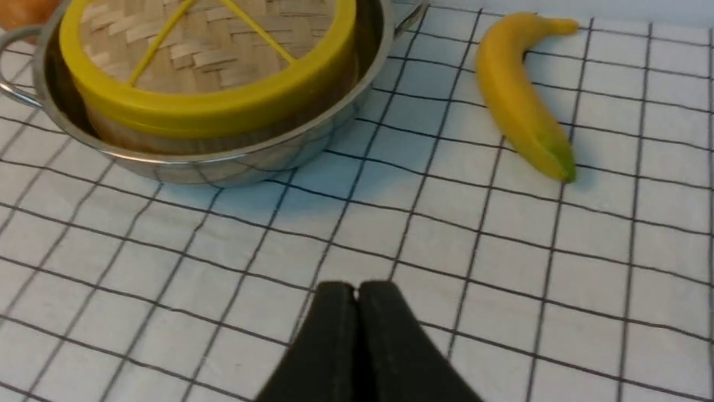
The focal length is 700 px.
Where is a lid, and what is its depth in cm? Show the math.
Pixel: (206, 27)
Edges: (66, 62), (355, 8)
Apparent size = sqrt((355 - 66)^2 + (62 - 8)^2) = 294 px
Actual size ≈ 21.4 cm
Distance = focal length * actual size / apparent size = 700 * 21.4 / 294 = 51.0 cm
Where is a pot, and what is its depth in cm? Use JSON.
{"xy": [234, 168], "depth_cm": 47.8}
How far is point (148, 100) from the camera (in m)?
0.465
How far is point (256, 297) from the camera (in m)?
0.465
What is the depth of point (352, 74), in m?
0.514
